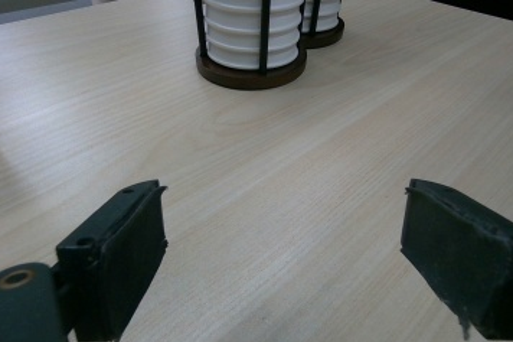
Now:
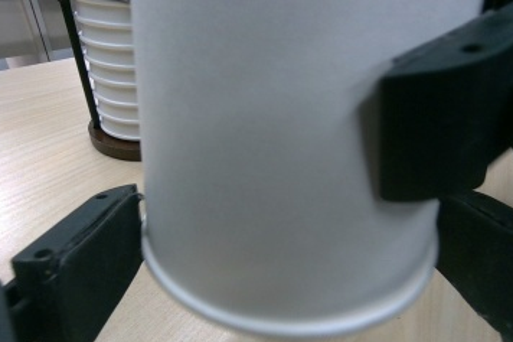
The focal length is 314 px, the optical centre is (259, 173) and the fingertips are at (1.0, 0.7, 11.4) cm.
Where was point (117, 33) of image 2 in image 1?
out of view
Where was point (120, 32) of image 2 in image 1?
out of view
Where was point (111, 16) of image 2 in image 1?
out of view
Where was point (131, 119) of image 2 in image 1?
[244, 46]
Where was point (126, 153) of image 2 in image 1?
[233, 81]
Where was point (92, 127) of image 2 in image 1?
[199, 55]
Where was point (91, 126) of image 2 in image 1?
[198, 54]
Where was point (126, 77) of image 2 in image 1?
[242, 1]
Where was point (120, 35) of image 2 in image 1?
out of view
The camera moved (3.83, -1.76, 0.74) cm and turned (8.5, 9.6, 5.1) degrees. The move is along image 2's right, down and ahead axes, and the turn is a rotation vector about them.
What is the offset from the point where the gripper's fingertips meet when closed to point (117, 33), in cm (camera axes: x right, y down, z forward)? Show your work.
Match in image 1: out of view, so can't triangulate
Estimated depth: about 21.6 cm
Right of the camera = (x - centre x) * depth / focal length = (117 - 259) * 21.6 / 314 = -9.8 cm
Down from the camera = (y - centre y) * depth / focal length = (33 - 173) * 21.6 / 314 = -9.6 cm
From the fingertips = (right, down, depth) - fingertips = (-9.8, -9.6, 21.6) - (1.0, 0.7, 11.4) = (-10.8, -10.3, 10.2) cm
Is that point where the fingertips would close? no
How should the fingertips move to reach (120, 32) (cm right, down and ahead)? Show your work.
Match in image 1: out of view, so can't triangulate
Estimated depth: about 21.6 cm
Right of the camera: about -9.7 cm
Down from the camera: about -9.8 cm
From the fingertips = (right, down, depth) - fingertips = (-9.7, -9.8, 21.6) - (1.0, 0.7, 11.4) = (-10.7, -10.5, 10.2) cm
Is that point where the fingertips would close? no
